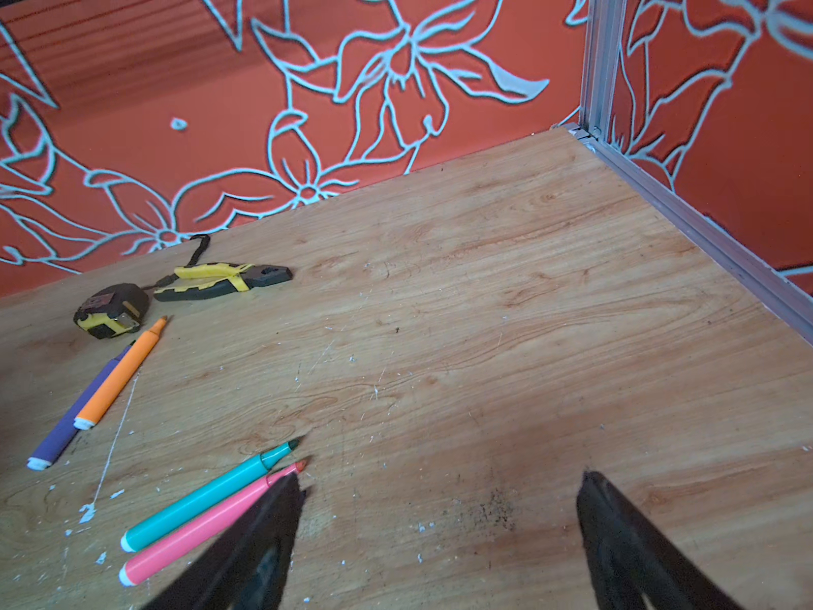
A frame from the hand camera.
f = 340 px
In a horizontally flipped copy of this photo, which side of the green pen at (x=229, y=484) would the purple pen at (x=56, y=441) be on: left or right? -> Right.
If this image were projected onto a thin screen and watched from in front of the screen, would the purple pen at (x=56, y=441) appear to the right or left of the green pen at (x=229, y=484)? -> Left.
If this image loads line by line from the bottom up, which of the orange pen at (x=100, y=401) or the pink pen at (x=161, y=551) appears on screen first? -> The pink pen.
If the orange pen at (x=100, y=401) were slid sideways to the farther side edge of the photo, which edge would it reach, left or right? -> Right.
After spinning the image a full circle, would the pink pen at (x=161, y=551) lie left or right of centre? -> Left.
Which way should the orange pen at (x=100, y=401) slide to reach the farther side edge of the photo, right or left? -> Right.
